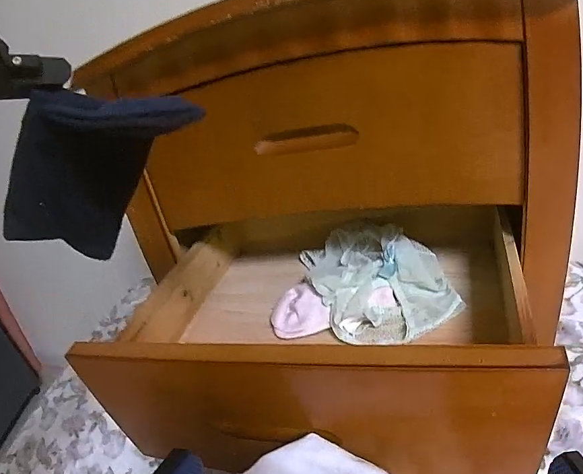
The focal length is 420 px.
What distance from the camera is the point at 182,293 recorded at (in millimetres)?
466

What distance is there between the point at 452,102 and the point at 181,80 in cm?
24.8

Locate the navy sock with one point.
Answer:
(82, 173)

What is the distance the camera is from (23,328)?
5.125 feet

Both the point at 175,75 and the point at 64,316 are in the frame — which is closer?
the point at 175,75

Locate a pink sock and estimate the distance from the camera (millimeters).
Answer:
[301, 314], 410 millimeters

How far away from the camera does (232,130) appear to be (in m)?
0.39

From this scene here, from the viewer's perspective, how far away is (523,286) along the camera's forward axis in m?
0.29

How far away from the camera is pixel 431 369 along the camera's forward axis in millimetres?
202

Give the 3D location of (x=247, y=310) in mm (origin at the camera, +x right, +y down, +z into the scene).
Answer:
(-51, 83, 468)

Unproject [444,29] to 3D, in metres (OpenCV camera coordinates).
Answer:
(0.110, -0.172, 0.286)

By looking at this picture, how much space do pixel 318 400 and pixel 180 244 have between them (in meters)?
0.31

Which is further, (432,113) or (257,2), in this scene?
(432,113)

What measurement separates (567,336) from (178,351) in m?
0.54

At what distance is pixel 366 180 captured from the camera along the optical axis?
1.232ft

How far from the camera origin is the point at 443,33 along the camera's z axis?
0.29m

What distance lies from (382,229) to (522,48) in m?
0.27

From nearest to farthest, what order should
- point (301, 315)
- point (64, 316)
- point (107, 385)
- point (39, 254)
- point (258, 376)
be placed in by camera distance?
1. point (258, 376)
2. point (107, 385)
3. point (301, 315)
4. point (39, 254)
5. point (64, 316)

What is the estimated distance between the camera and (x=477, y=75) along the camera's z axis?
0.29 metres
